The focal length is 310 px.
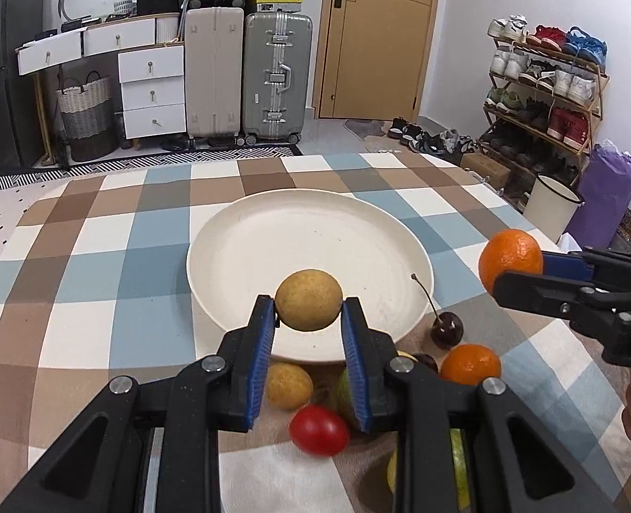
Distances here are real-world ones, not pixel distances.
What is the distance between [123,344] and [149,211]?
0.651 ft

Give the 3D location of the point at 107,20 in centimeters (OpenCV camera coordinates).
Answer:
(-120.1, -131.8, 106.1)

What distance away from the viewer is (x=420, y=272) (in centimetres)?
28.4

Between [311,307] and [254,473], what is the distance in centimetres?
13.0

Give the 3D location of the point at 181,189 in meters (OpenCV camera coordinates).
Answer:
(-0.189, -0.091, 0.399)

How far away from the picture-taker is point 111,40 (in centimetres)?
108.0

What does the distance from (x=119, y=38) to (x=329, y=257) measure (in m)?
1.77

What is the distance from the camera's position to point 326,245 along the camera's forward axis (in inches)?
12.99

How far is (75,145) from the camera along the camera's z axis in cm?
137.7

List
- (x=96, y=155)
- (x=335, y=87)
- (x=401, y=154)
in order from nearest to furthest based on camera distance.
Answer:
(x=401, y=154) < (x=96, y=155) < (x=335, y=87)

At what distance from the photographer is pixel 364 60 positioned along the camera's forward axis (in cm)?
230.4

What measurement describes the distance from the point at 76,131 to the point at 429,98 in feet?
10.05

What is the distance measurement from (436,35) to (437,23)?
4.90 inches

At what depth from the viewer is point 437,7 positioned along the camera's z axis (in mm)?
2045

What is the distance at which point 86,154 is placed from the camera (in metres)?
1.44

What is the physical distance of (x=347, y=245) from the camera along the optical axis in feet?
1.10

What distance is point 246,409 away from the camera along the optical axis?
0.07 metres

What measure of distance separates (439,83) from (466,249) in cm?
286.2

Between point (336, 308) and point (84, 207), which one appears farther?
point (84, 207)

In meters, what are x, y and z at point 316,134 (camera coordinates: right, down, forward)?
(0.012, -0.918, 2.195)

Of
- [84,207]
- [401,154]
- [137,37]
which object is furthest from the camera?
[137,37]

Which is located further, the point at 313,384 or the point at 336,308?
the point at 313,384
